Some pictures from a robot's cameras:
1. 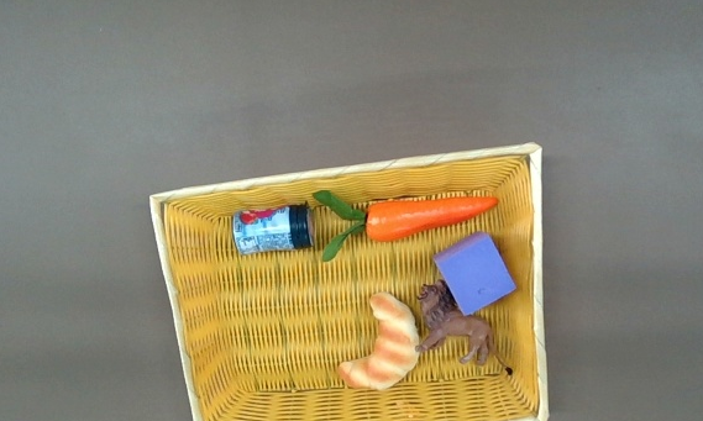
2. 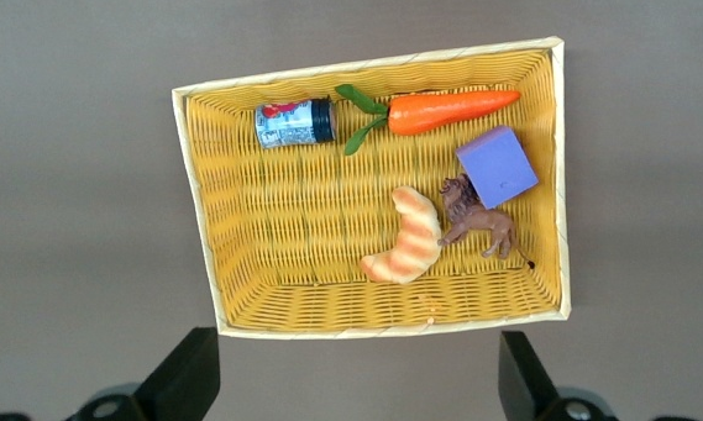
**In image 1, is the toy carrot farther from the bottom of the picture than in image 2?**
No

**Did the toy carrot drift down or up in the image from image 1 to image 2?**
Up

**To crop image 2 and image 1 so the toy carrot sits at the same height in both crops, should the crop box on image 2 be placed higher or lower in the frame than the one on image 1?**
Higher

